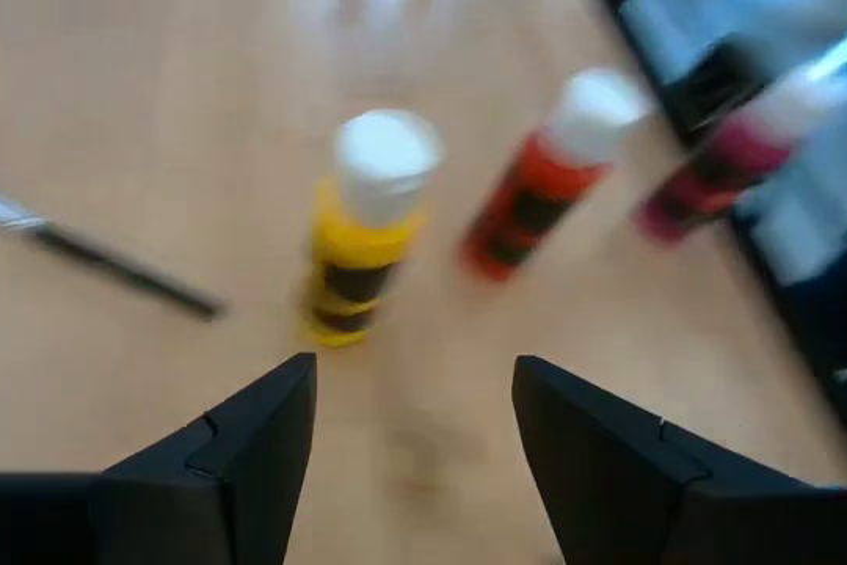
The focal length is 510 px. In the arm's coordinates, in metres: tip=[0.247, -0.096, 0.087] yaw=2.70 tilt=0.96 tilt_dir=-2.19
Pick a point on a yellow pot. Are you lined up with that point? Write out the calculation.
Yellow pot: pixel (361, 220)
Where the gripper would land if it went straight down: (333, 479)
Error right in the picture ≈ -0.009 m, after correcting for the viewing angle (in raw pixels, the point is right of the landing spot)
Error up in the picture ≈ 0.053 m
Picture right, in the arm's axes = (cos(yaw), sin(yaw)) = (cos(2.70), sin(2.70)) = (-0.904, 0.427)
Picture up, in the arm's axes = (-sin(yaw), cos(yaw)) = (-0.427, -0.904)
Move = error right · picture right + error up · picture up = -0.009 · (-0.904, 0.427) + 0.053 · (-0.427, -0.904) = (-0.014, -0.052) m
Goal = tip + move = (0.247, -0.096) + (-0.014, -0.052) = (0.233, -0.148) m
Length of the move = √((-0.014)² + (-0.052)²) = 0.054 m
Lined up (within 0.02 m)? 0.054 ≥ 0.02, so no
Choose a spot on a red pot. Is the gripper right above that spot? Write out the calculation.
Red pot: pixel (543, 165)
Where the gripper would land if it went straight down: (333, 479)
Error right in the picture ≈ 0.061 m
Error up in the picture ≈ 0.098 m
Picture right, in the arm's axes = (cos(yaw), sin(yaw)) = (cos(2.70), sin(2.70)) = (-0.904, 0.427)
Picture up, in the arm's axes = (-sin(yaw), cos(yaw)) = (-0.427, -0.904)
Move = error right · picture right + error up · picture up = 0.061 · (-0.904, 0.427) + 0.098 · (-0.427, -0.904) = (-0.097, -0.063) m
Goal = tip + move = (0.247, -0.096) + (-0.097, -0.063) = (0.150, -0.159) m
Length of the move = √((-0.097)² + (-0.063)²) = 0.116 m
Lined up (within 0.02 m)? 0.116 ≥ 0.02, so no
